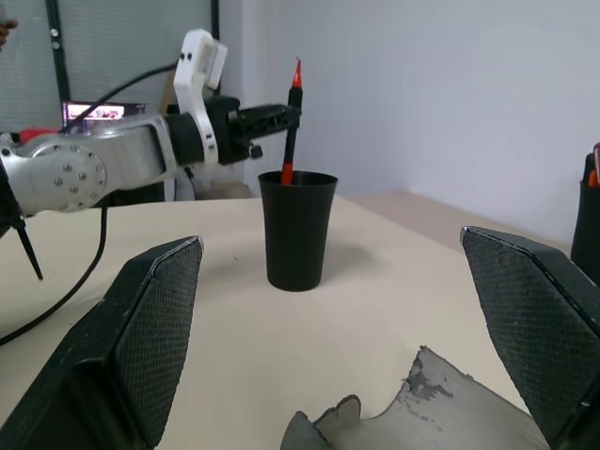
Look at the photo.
[request] distance camera the marker at (290, 146)
A rough figure will do.
[reply] Maybe 389 mm.
[request] is pixel (471, 263) further away than 40 mm from cam
(Y/N)
[reply] Y.
[request] Between pixel (134, 372) and pixel (24, 349), how much farther out is the latter? A rough figure will do.
[reply] by 231 mm
